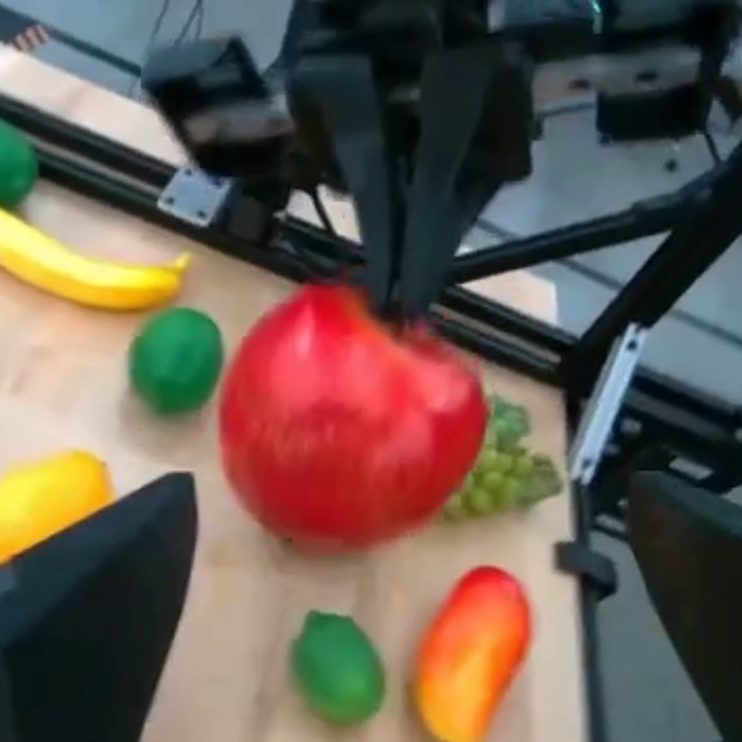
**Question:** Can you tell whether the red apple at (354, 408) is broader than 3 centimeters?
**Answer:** yes

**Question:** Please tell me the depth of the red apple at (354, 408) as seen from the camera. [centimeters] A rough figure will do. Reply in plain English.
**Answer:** The estimated depth of the red apple at (354, 408) from the camera is 17 centimeters.

